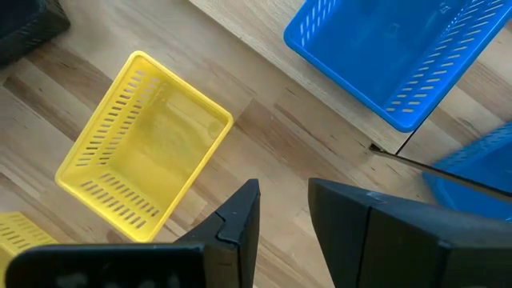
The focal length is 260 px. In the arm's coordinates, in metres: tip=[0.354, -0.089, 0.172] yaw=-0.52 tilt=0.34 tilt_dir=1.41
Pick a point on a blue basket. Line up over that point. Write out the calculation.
Blue basket: at (395, 48)
Spot straight below the gripper: (289, 155)
Error right in the image ≈ 0.101 m
Error up in the image ≈ 0.106 m
Image right, in the arm's axes = (cos(yaw), sin(yaw)) = (cos(-0.52), sin(-0.52)) = (0.868, -0.497)
Image up, in the arm's axes = (-sin(yaw), cos(yaw)) = (0.497, 0.868)
Move = error right · image right + error up · image up = 0.101 · (0.868, -0.497) + 0.106 · (0.497, 0.868) = (0.140, 0.042) m
Goal = tip + move = (0.354, -0.089) + (0.140, 0.042) = (0.494, -0.047) m
Distance to move = √(0.140² + 0.042²) = 0.146 m
Lined up before the move (within 0.02 m)? 0.146 ≥ 0.02, so no
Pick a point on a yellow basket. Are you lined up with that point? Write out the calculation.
Yellow basket: at (157, 128)
Spot straight below the gripper: (289, 155)
Error right in the image ≈ -0.153 m
Error up in the image ≈ 0.029 m
Image right, in the arm's axes = (cos(yaw), sin(yaw)) = (cos(-0.52), sin(-0.52)) = (0.868, -0.497)
Image up, in the arm's axes = (-sin(yaw), cos(yaw)) = (0.497, 0.868)
Move = error right · image right + error up · image up = -0.153 · (0.868, -0.497) + 0.029 · (0.497, 0.868) = (-0.118, 0.101) m
Goal = tip + move = (0.354, -0.089) + (-0.118, 0.101) = (0.236, 0.012) m
Distance to move = √((-0.118)² + 0.101²) = 0.155 m
Lined up (within 0.02 m)? 0.155 ≥ 0.02, so no
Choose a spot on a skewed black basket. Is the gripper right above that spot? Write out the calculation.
Skewed black basket: at (34, 21)
Spot straight below the gripper: (289, 155)
Error right in the image ≈ -0.259 m
Error up in the image ≈ 0.137 m
Image right, in the arm's axes = (cos(yaw), sin(yaw)) = (cos(-0.52), sin(-0.52)) = (0.868, -0.497)
Image up, in the arm's axes = (-sin(yaw), cos(yaw)) = (0.497, 0.868)
Move = error right · image right + error up · image up = -0.259 · (0.868, -0.497) + 0.137 · (0.497, 0.868) = (-0.157, 0.248) m
Goal = tip + move = (0.354, -0.089) + (-0.157, 0.248) = (0.197, 0.159) m
Distance to move = √((-0.157)² + 0.248²) = 0.294 m
Lined up (within 0.02 m)? 0.294 ≥ 0.02, so no
